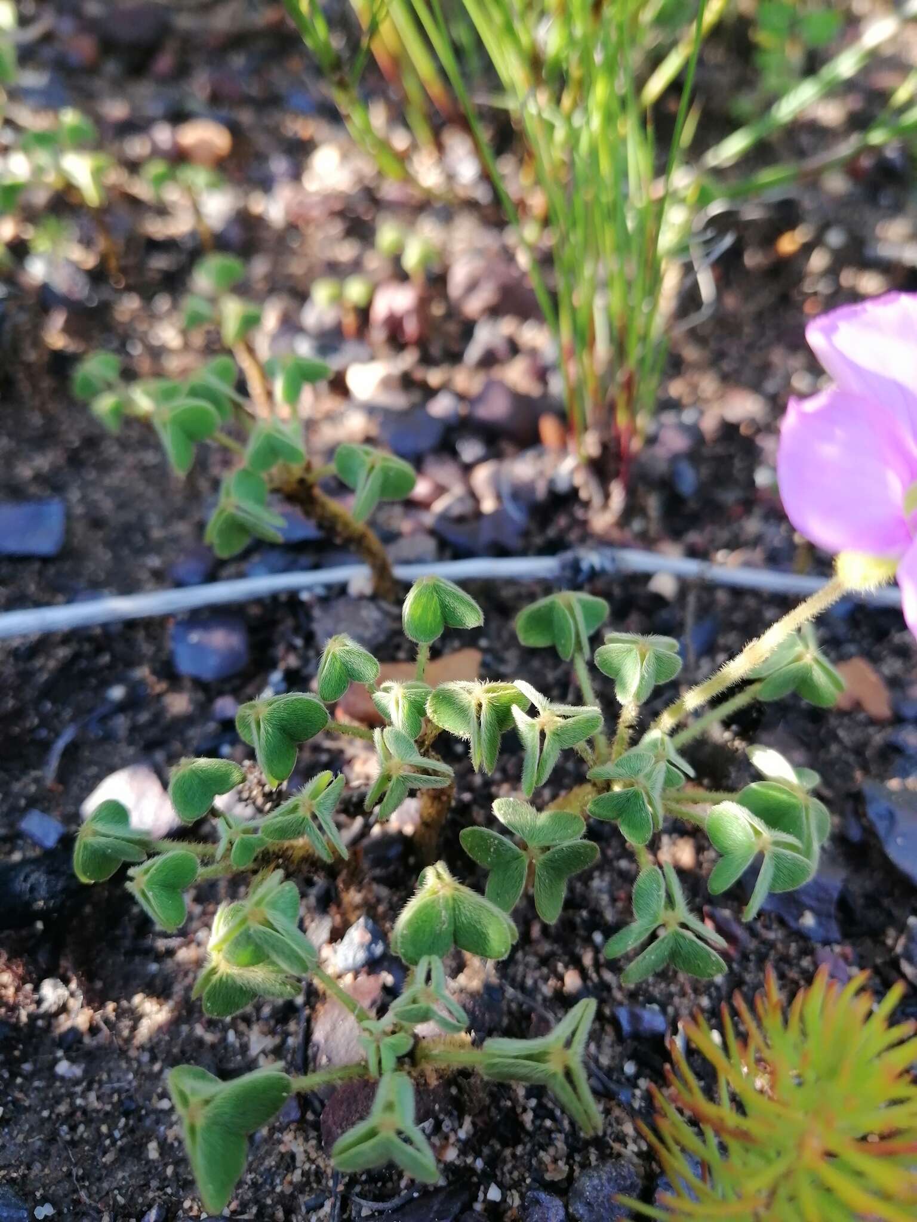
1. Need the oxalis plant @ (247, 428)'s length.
5.8 cm
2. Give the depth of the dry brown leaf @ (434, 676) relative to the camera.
20.9 cm
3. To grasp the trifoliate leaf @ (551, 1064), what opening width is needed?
1.5 cm
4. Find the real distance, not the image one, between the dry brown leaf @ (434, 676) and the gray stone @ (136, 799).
4.8 cm
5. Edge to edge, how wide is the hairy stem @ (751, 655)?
0.3 cm
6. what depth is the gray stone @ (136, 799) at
19.5 cm
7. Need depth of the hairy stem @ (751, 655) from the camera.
16.4 cm
